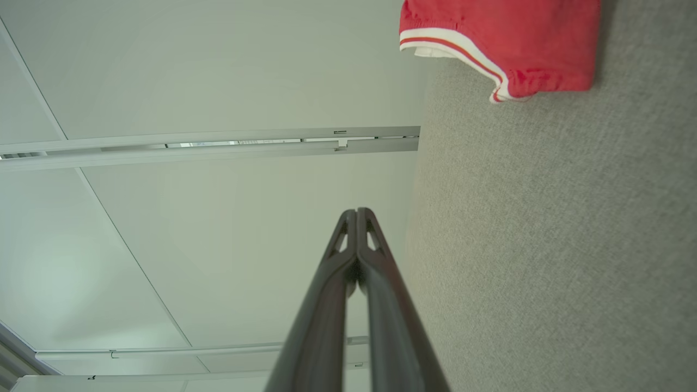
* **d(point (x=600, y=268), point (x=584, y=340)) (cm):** 4
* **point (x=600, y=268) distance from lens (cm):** 13
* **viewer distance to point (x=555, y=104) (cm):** 15
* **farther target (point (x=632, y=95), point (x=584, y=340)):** point (x=584, y=340)
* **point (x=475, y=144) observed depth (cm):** 24
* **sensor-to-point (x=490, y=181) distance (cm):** 22
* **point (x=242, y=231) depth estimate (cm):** 86
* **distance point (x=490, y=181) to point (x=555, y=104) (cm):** 8
